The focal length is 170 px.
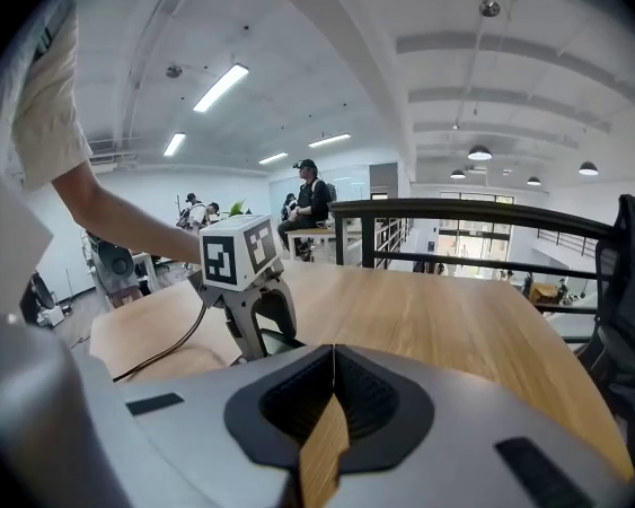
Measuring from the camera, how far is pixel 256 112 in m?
3.70

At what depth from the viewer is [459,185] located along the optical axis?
5.29 metres

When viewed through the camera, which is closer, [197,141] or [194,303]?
[194,303]

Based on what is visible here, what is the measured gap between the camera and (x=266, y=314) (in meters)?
0.30

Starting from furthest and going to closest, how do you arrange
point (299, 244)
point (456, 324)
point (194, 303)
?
point (299, 244) → point (194, 303) → point (456, 324)

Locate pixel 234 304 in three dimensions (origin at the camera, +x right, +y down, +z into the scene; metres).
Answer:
(-0.111, 0.065, 0.212)

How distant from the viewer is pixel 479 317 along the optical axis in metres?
0.29

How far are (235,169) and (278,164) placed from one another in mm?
1720

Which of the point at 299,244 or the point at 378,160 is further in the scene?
the point at 378,160

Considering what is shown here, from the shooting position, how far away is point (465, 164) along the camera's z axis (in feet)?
15.55

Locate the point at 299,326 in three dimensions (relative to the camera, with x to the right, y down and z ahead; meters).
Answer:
(-0.042, 0.160, 0.359)

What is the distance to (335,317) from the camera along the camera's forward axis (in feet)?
1.25

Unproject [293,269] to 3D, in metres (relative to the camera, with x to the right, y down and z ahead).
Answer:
(-0.104, 0.066, 0.741)

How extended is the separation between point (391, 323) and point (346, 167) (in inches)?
237.46

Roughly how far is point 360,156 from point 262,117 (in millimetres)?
3172

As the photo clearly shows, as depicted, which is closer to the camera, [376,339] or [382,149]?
[376,339]

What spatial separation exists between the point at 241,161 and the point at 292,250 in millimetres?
6052

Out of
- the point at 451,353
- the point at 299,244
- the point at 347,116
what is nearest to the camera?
the point at 451,353

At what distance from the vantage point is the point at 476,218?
1.635 feet

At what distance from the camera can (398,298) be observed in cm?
43.3

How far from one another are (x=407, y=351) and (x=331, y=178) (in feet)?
20.48

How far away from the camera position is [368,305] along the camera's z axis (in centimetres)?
41.7

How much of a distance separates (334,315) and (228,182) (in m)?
7.25
